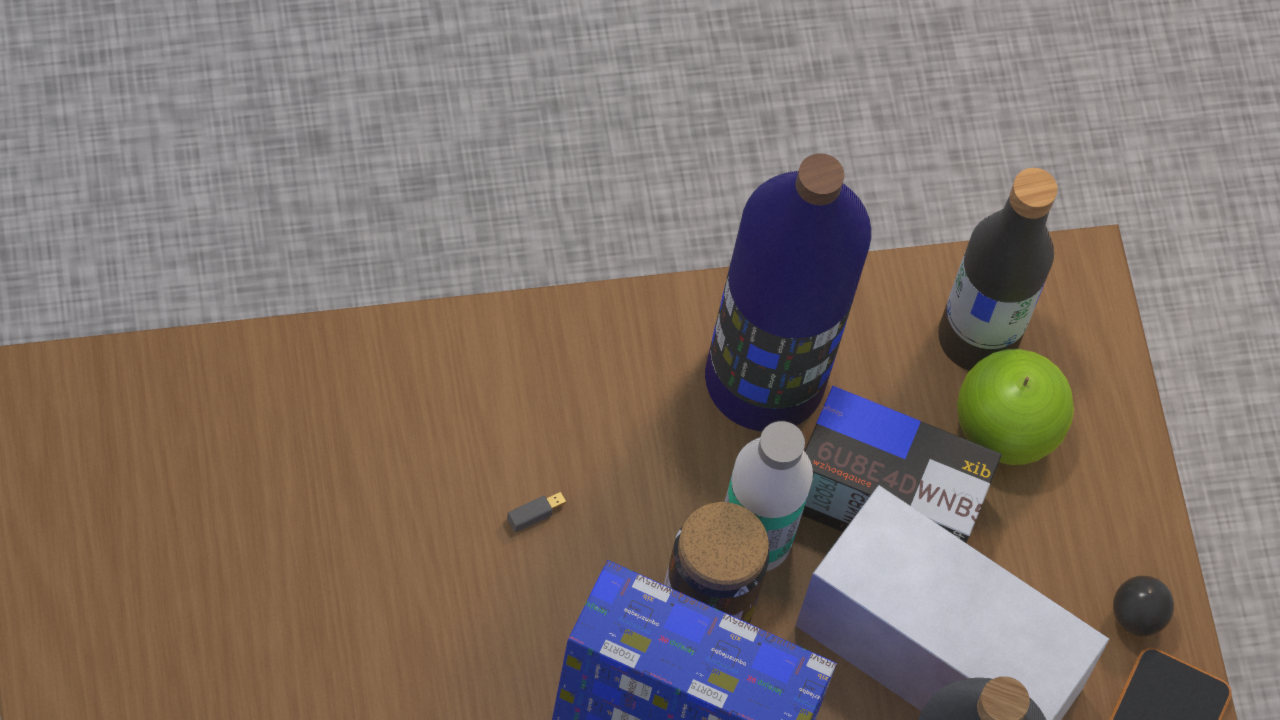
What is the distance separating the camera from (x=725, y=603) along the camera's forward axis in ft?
8.72

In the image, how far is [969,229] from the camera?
3.60 metres

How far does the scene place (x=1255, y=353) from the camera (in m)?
3.57

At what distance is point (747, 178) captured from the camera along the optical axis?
11.812 ft

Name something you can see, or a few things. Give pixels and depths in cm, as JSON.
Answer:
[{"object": "box", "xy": [894, 462], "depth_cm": 273.2}]

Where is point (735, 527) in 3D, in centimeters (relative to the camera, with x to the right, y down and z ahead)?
(6.4, 11.3, 265.0)

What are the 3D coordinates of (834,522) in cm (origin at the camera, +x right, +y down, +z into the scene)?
(13.7, 11.5, 278.0)

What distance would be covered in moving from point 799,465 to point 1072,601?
257 mm

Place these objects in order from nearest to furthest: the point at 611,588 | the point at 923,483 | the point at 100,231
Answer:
the point at 611,588 < the point at 923,483 < the point at 100,231

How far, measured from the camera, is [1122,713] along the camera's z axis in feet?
8.99

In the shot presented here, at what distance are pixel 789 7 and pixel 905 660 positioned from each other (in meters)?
1.13

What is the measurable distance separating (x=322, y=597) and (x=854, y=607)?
37.2 cm

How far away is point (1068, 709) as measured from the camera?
2746 millimetres

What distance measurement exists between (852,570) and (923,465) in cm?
10.8

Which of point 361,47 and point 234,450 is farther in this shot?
point 361,47

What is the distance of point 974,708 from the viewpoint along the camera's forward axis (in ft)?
7.97

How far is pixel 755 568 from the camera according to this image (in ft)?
8.66

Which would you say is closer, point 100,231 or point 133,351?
point 133,351
